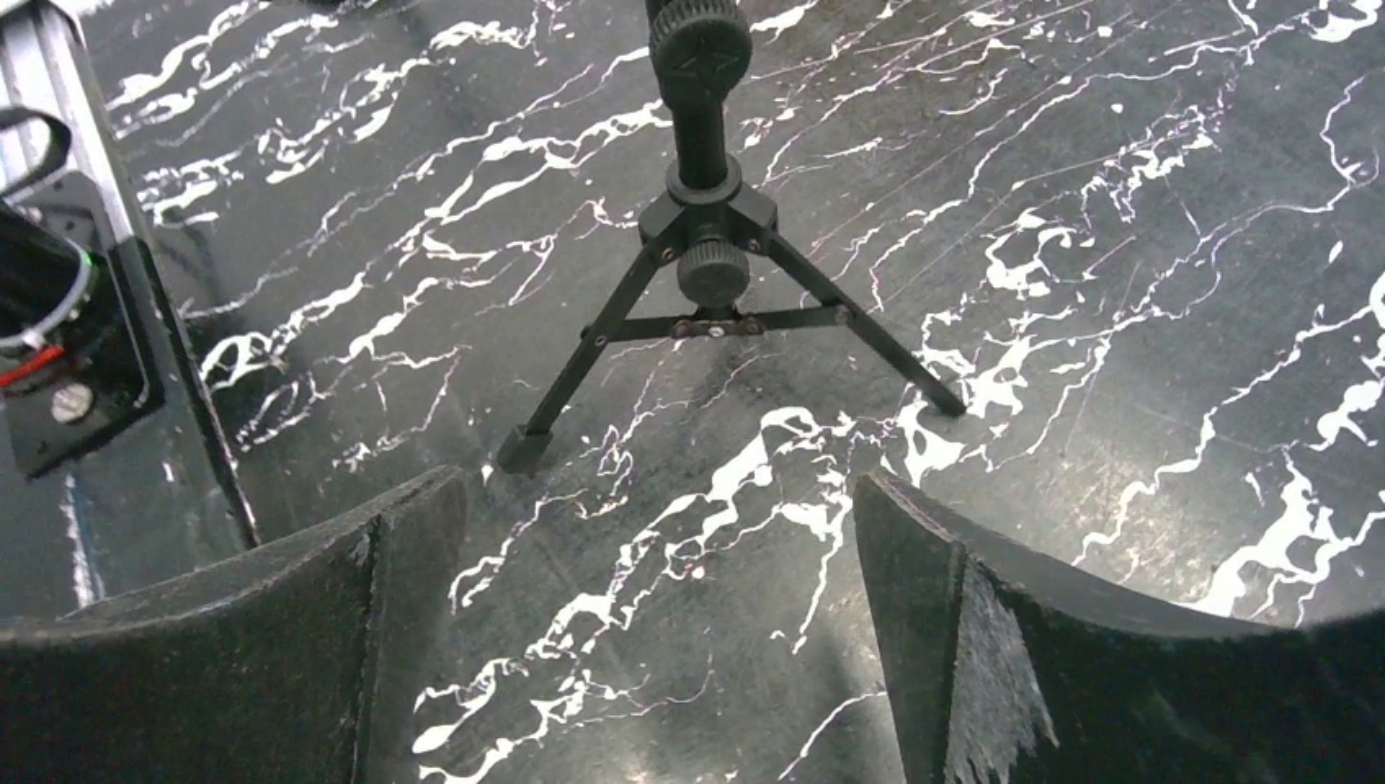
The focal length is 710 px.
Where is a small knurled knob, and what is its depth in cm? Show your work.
Location: (714, 265)
Endpoints: (678, 274), (748, 274)
Size in the image = 748 - 678 = 70 px
Real size: about 2.1 cm
Depth = focal length * real size / size in the image = 710 * 2.1 / 70 = 21.3 cm
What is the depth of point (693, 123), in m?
0.18
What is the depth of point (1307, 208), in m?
0.28
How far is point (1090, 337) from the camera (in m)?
0.27
